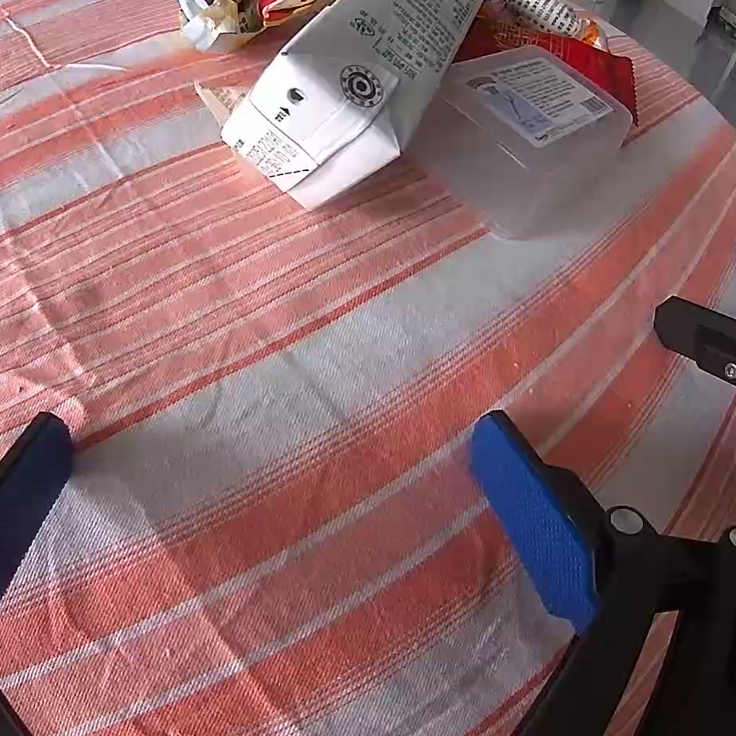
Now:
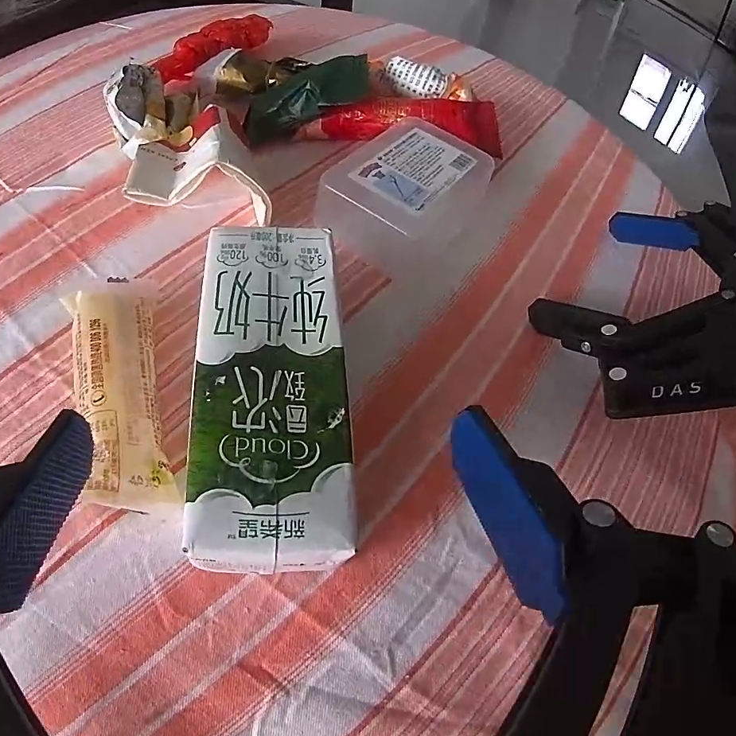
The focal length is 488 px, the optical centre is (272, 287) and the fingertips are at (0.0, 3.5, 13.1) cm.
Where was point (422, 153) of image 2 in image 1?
[547, 83]
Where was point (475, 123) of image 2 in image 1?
[610, 74]
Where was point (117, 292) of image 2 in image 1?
[126, 180]
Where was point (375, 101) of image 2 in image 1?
[496, 24]
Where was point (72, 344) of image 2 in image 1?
[52, 234]
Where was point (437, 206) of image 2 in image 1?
[561, 145]
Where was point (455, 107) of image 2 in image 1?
[589, 52]
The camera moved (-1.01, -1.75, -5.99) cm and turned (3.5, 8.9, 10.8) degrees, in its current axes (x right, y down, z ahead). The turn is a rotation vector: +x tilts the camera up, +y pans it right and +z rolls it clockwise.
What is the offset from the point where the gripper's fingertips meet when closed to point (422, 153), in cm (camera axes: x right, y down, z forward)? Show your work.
Match in image 1: (547, 83)
Lens distortion: too large to triangulate
Depth ≈ 23.5 cm
Right of the camera ≈ 7.6 cm
Down from the camera ≈ -6.9 cm
From the fingertips = (right, down, depth) − fingertips = (7.6, -6.9, 23.5) − (0.0, 3.5, 13.1) = (7.6, -10.4, 10.4) cm
Would closing now pinch that exact spot? no
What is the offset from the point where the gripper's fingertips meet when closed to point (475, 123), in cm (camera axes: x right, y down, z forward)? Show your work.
Match in image 1: (610, 74)
Lens distortion: too large to triangulate
Depth ≈ 26.6 cm
Right of the camera ≈ 12.3 cm
Down from the camera ≈ -10.0 cm
From the fingertips = (right, down, depth) − fingertips = (12.3, -10.0, 26.6) − (0.0, 3.5, 13.1) = (12.3, -13.5, 13.5) cm
Would closing now pinch that exact spot? no
